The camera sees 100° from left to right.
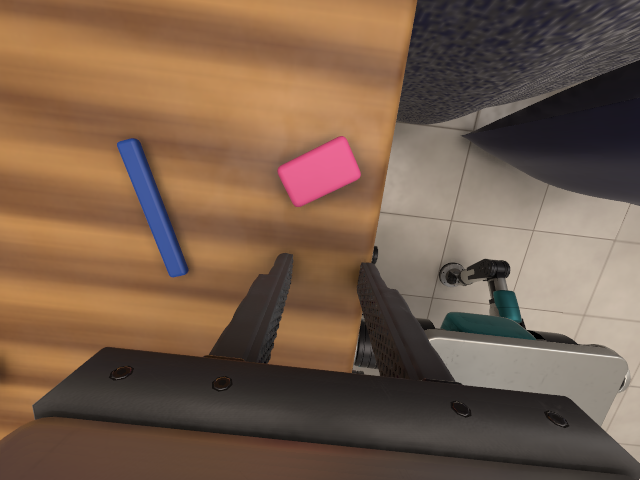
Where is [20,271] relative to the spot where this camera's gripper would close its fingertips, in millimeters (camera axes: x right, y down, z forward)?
(-237, 0, 4)

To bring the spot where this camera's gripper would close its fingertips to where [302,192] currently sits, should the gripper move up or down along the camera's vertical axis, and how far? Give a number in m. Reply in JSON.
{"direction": "up", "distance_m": 0.056}

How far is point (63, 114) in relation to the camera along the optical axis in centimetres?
18.2

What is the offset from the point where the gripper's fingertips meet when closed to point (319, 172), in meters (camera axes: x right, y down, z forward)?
(-0.005, -0.069, -0.031)

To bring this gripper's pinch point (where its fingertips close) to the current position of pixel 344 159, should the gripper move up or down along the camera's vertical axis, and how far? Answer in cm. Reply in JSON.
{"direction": "up", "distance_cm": 7.6}

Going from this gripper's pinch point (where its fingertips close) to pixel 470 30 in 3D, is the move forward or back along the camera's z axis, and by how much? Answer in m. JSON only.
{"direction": "forward", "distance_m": 0.029}

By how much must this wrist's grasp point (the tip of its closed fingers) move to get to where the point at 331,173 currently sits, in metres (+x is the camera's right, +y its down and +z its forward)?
(0.003, -0.068, -0.031)

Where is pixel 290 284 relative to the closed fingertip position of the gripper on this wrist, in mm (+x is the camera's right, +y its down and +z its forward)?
(-27, 10, 5)

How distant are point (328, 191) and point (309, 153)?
0.088ft

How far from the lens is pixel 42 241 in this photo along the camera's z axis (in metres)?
0.20

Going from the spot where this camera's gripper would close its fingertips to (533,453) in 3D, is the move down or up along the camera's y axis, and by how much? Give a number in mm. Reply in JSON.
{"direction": "down", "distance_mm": 20}

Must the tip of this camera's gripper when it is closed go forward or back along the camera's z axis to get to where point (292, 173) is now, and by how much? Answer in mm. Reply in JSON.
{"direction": "back", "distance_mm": 31}

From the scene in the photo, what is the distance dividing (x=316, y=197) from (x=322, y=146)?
0.106 feet

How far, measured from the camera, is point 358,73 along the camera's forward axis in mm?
174

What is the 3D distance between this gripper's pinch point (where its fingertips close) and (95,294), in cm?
18.4

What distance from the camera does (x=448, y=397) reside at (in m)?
0.07

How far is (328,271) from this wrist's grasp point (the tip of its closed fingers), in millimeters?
3

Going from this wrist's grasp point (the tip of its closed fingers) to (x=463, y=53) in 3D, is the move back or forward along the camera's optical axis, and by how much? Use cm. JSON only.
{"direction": "forward", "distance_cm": 6.1}

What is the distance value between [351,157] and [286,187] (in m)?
0.05

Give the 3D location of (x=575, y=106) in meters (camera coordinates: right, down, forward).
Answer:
(0.508, -0.266, 0.540)
